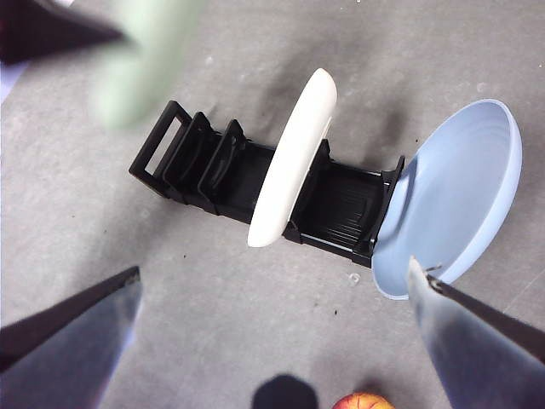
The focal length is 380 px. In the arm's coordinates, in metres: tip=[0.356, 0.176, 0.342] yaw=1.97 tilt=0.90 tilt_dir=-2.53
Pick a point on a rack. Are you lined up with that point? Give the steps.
Rack: pixel (248, 182)
Spot straight below the gripper: (353, 369)
Offset right in the image ≈ -0.122 m
Offset up in the image ≈ 0.237 m
Image right, in the arm's axes = (cos(yaw), sin(yaw)) = (cos(1.97), sin(1.97)) = (-0.389, 0.921)
Image up, in the arm's axes = (-sin(yaw), cos(yaw)) = (-0.921, -0.389)
Move = offset right * image right + offset up * image up = -0.122 * (-0.389, 0.921) + 0.237 * (-0.921, -0.389) = (-0.171, -0.205) m
Goal = tip + move = (0.356, 0.176) + (-0.171, -0.205) = (0.185, -0.029) m
Length of the move = sqrt((-0.171)^2 + (-0.205)^2) = 0.267 m
Lined up (within 0.02 m)? 0.267 >= 0.02, so no
